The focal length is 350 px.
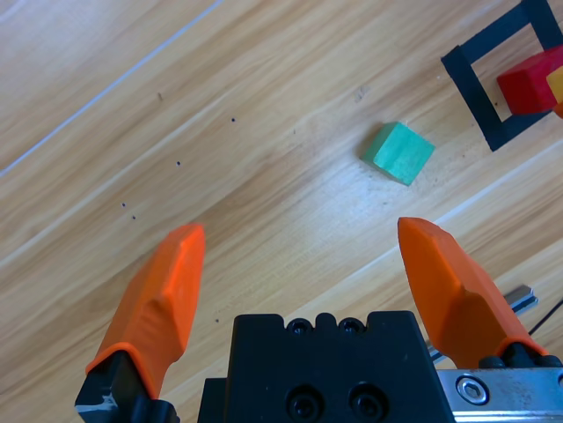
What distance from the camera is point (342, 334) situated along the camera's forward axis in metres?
0.076

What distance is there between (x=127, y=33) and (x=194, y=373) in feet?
1.143

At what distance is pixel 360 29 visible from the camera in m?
0.311

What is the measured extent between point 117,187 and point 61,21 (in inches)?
6.07

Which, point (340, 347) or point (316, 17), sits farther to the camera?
point (316, 17)

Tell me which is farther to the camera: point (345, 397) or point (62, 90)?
point (62, 90)

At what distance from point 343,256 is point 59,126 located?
0.303 meters

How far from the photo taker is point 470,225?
1.142ft

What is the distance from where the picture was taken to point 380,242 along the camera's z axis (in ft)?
1.152

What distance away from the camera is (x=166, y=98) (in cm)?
32.1

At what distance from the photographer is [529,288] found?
1.166ft

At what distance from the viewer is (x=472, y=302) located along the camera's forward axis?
9.4 centimetres

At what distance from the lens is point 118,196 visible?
0.339 m

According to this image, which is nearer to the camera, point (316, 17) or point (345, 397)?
point (345, 397)

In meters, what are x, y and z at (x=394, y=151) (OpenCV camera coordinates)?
(0.096, -0.053, 0.293)

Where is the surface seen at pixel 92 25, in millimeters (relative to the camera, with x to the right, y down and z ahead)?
(-169, -170, 308)

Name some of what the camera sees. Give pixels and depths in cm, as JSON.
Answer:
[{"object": "green cube", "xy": [398, 152], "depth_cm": 29.3}]

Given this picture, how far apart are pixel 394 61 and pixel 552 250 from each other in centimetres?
25.4
